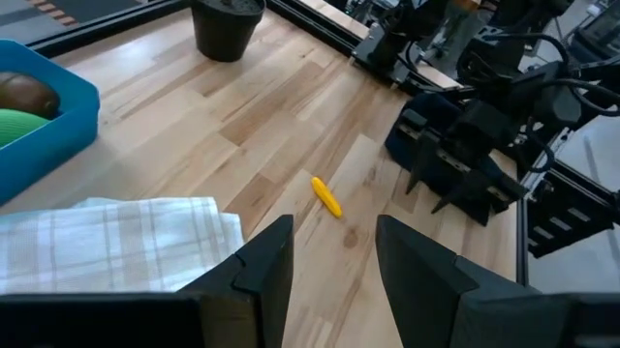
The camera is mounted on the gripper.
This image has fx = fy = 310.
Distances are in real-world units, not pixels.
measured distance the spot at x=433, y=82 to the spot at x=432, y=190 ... 31 centimetres.
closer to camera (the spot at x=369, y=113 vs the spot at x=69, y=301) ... The spot at x=69, y=301.
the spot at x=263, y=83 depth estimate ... 54 centimetres.
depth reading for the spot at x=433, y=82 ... 71 centimetres.
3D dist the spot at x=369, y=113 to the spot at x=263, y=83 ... 20 centimetres.
